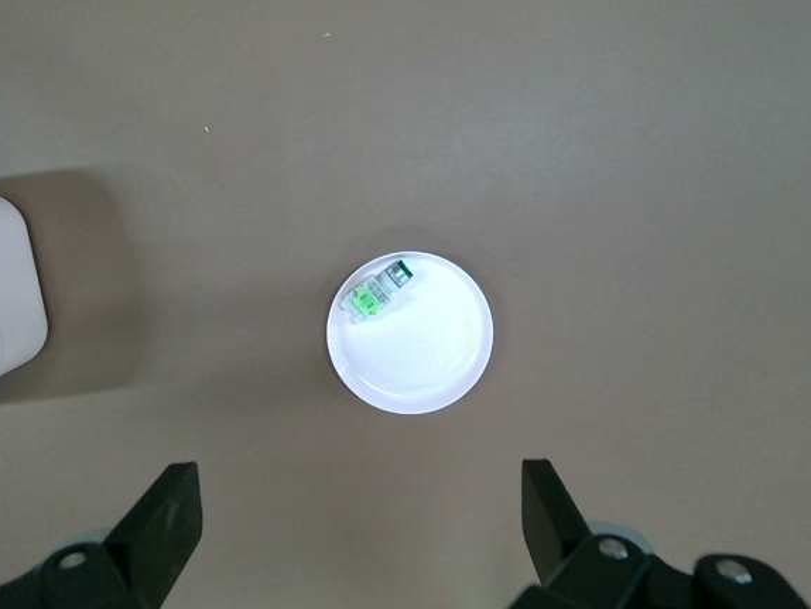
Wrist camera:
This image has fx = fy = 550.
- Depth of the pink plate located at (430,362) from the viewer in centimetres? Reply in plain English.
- Depth: 62.5 cm.
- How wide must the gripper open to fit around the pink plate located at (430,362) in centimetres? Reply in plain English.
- Something like 18.6 cm.
